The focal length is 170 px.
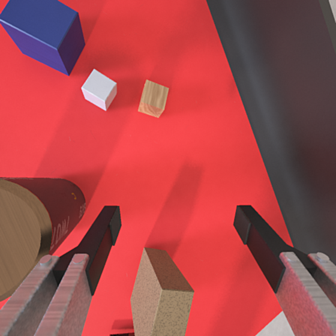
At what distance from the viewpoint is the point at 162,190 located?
9.32 inches

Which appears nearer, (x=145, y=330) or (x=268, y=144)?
(x=145, y=330)

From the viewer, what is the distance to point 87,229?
205 mm

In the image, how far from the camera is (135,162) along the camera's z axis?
228mm

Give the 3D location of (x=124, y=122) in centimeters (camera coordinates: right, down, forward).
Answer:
(-5.8, -6.1, 22.7)

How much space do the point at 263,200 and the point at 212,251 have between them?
126 mm

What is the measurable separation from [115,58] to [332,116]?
1.009 feet

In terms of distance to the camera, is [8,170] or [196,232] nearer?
[8,170]

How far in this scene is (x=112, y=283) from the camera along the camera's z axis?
0.210 m

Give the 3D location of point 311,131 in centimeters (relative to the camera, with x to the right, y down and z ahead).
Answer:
(22.1, -5.6, 25.9)

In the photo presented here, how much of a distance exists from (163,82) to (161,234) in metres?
0.220

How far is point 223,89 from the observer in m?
0.279

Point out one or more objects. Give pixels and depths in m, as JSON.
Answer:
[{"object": "cube", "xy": [153, 99], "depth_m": 0.209}, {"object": "block", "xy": [99, 89], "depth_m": 0.193}, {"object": "can", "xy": [34, 224], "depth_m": 0.089}, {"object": "box", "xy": [160, 296], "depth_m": 0.139}]

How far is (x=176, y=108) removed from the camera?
0.251 meters

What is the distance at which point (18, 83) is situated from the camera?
0.193 metres

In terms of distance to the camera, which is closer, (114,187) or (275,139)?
(114,187)

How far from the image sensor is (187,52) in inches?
10.34

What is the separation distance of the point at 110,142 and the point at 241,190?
8.55 inches
